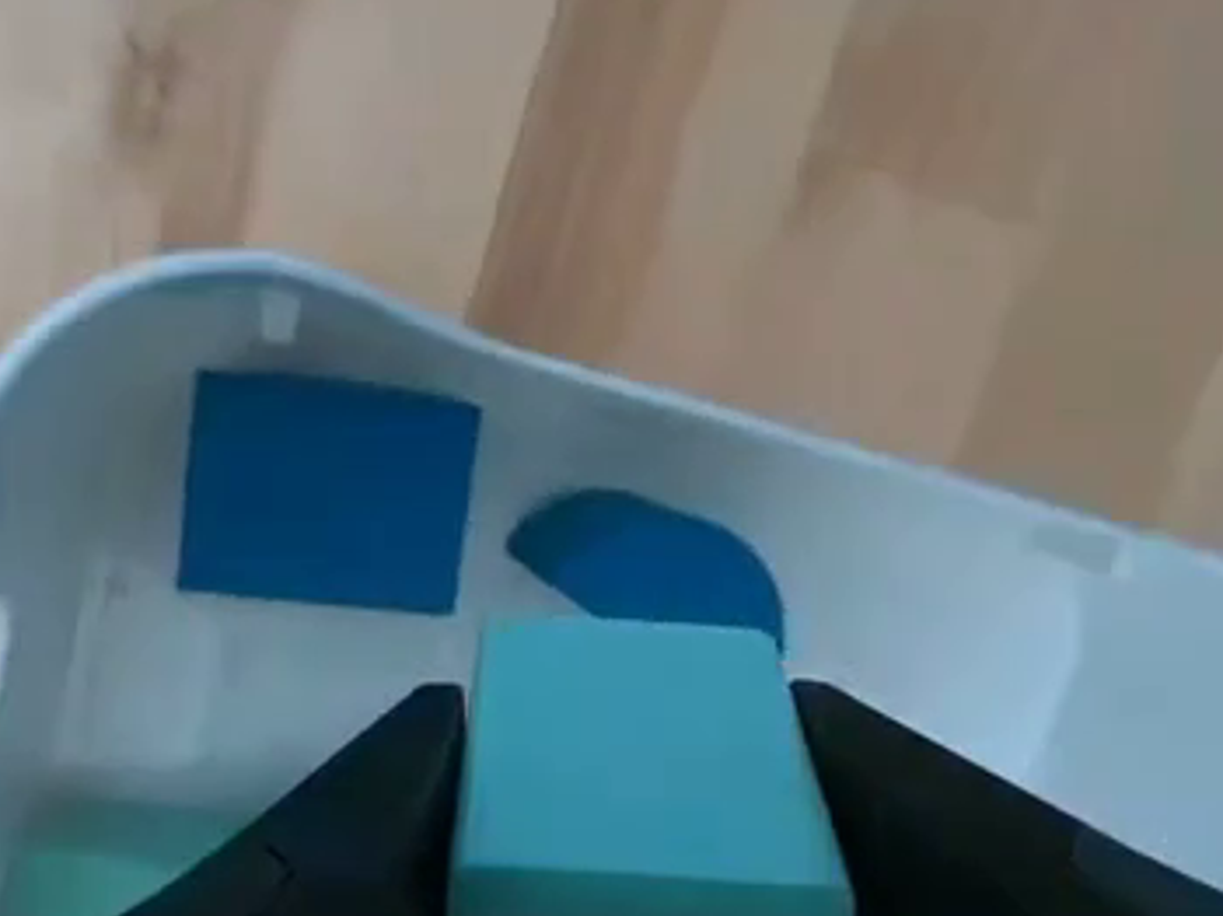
For my lab report, what is the width of the blue block located at (330, 463)? In cm, please. Round it. Digits only. Answer: 4
